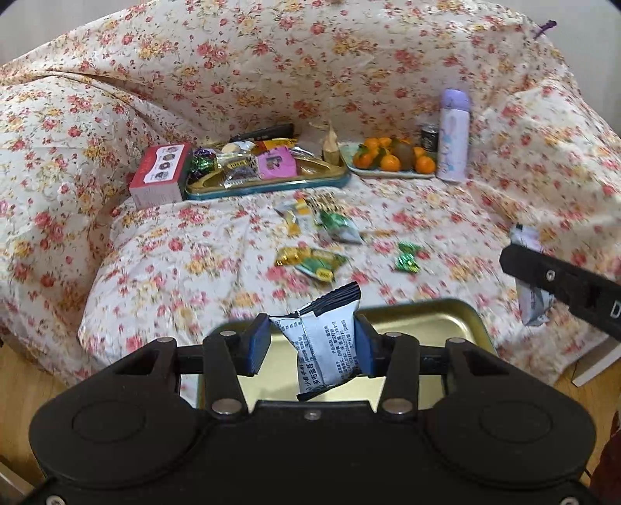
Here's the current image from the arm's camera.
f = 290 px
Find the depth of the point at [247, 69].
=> about 463 millimeters
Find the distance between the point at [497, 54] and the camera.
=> about 426 millimeters
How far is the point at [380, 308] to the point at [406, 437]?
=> about 265 millimeters
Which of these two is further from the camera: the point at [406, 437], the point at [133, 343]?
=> the point at [133, 343]
